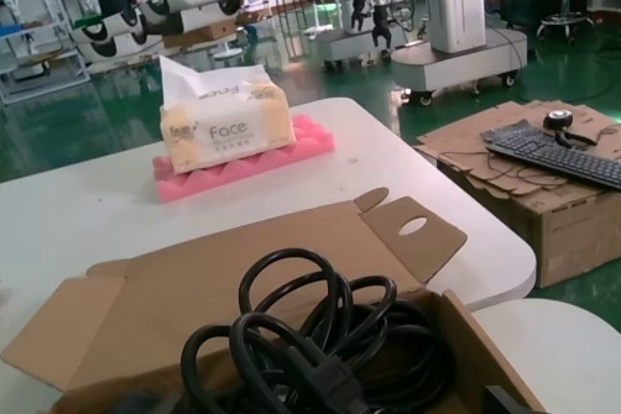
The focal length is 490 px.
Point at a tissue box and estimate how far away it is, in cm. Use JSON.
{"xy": [223, 115], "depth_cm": 58.4}
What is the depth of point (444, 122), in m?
2.394
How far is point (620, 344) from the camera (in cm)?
29.5
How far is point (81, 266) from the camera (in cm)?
51.2
